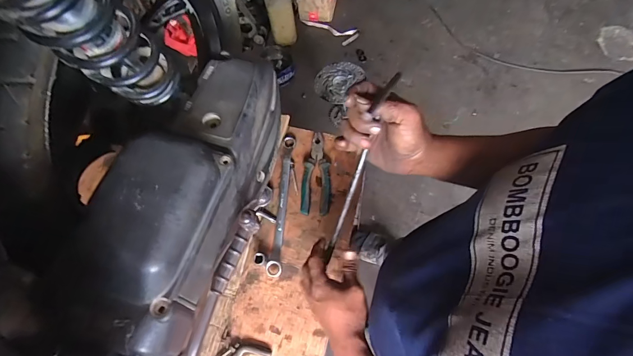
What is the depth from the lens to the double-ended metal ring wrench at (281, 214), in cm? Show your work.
Edge pixels: (288, 133), (272, 277)
True span across the view: about 28.9 cm
Span in the image = sqrt((288 - 272)^2 + (277 - 133)^2) = 145 px
Focal length: about 340 px
Depth = focal length * true span / span in the image = 340 * 28.9 / 145 = 67.8 cm
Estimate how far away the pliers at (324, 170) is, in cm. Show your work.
Edge pixels: (322, 134), (319, 213)
True span across the view: about 16.1 cm
Span in the image = sqrt((322 - 319)^2 + (213 - 134)^2) = 79 px
Depth = focal length * true span / span in the image = 340 * 16.1 / 79 = 69.3 cm
